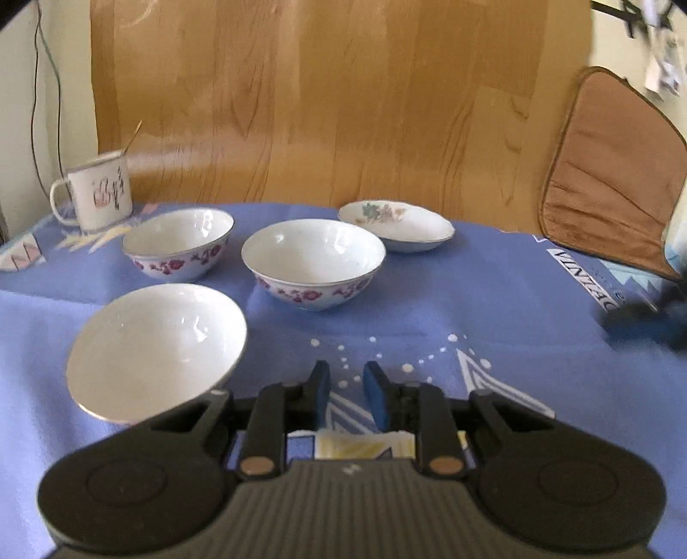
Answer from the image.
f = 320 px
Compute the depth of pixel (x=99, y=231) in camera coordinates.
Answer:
Approximately 28.7 centimeters.
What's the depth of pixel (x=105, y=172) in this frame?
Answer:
It's 27.5 centimeters away.
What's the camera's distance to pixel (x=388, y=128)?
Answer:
Pixel (x=388, y=128) sits about 37.8 centimeters away.
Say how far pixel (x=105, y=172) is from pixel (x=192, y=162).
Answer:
Just about 14.1 centimeters.
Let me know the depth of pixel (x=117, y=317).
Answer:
Roughly 13.9 centimeters.
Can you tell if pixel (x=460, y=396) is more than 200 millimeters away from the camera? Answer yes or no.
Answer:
no
